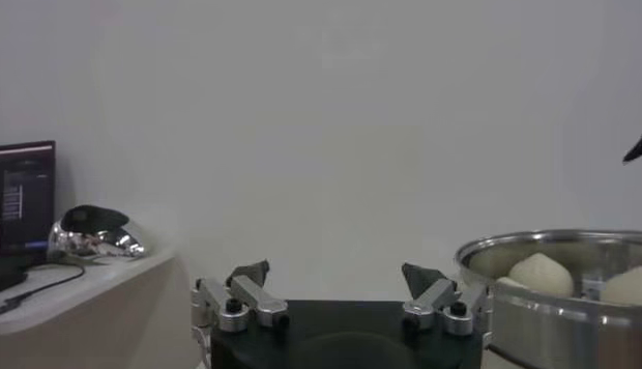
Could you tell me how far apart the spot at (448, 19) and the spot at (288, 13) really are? 31.1 cm
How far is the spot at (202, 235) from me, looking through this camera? 72.3 cm
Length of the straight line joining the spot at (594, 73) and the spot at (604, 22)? 9.1 cm
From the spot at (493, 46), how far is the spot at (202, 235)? 69.1 cm
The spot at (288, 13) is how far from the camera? 67.5 cm
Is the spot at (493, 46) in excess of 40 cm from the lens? yes
